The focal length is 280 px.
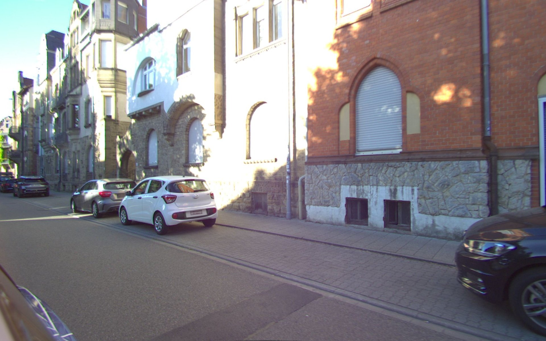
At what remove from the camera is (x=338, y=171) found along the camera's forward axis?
7700 mm

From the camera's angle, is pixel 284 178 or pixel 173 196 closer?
pixel 173 196

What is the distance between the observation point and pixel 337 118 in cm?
781

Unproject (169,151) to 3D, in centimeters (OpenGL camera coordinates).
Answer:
(-500, 86, -1429)

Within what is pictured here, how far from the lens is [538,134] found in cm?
531

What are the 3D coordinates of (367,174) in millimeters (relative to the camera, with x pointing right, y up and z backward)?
(2485, -133, -7167)

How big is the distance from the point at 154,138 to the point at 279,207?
31.9 feet

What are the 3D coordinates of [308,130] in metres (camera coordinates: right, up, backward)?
(1.23, 1.16, -8.66)

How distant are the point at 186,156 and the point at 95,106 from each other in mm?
13037

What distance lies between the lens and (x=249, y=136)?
10.7 metres

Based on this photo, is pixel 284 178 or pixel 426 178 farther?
pixel 284 178

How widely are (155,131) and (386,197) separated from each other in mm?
12572

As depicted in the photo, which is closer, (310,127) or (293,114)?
(310,127)

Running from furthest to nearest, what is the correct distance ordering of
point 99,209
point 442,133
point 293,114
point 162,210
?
point 99,209 → point 293,114 → point 162,210 → point 442,133

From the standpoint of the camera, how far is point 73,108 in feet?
80.5

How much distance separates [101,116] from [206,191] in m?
17.3

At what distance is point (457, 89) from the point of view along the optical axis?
234 inches

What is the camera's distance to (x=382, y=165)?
6.88 metres

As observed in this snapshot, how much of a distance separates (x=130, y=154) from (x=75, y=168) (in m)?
11.7

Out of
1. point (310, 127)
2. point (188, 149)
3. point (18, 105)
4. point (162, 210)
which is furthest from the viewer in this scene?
point (18, 105)

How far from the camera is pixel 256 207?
1040cm

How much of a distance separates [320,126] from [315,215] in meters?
2.48

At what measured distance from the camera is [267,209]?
32.4 ft
